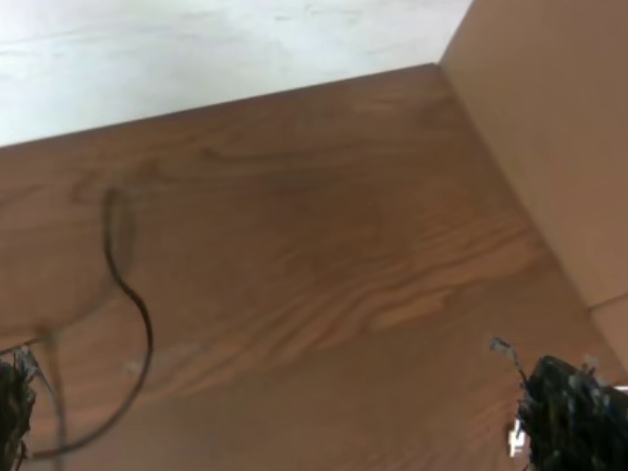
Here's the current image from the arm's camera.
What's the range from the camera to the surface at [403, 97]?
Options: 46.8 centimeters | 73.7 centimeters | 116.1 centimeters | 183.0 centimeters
73.7 centimeters
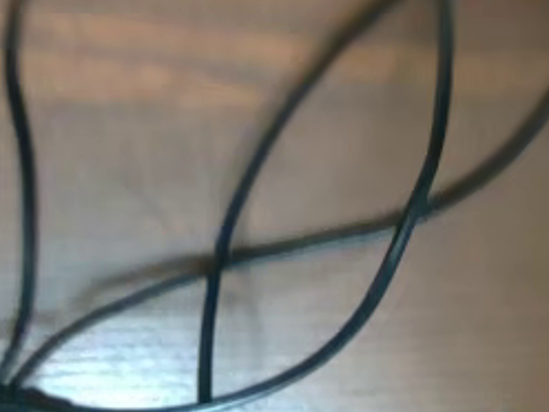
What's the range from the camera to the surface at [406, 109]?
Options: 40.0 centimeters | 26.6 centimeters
26.6 centimeters
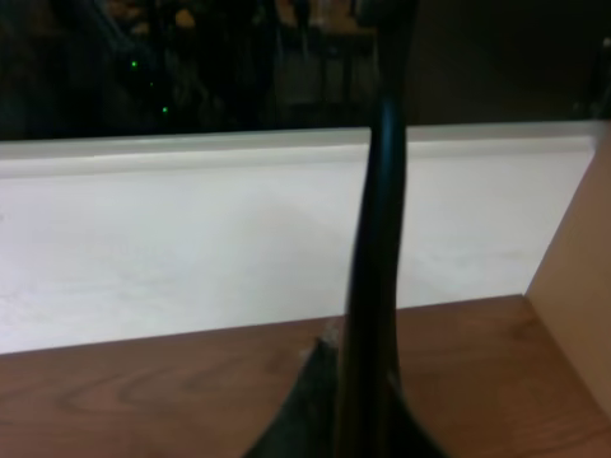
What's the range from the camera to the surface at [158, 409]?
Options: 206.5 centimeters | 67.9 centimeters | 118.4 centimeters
67.9 centimeters
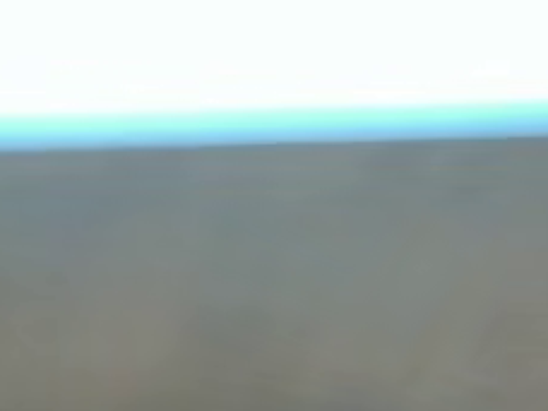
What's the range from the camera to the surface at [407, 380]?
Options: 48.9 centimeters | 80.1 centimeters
48.9 centimeters
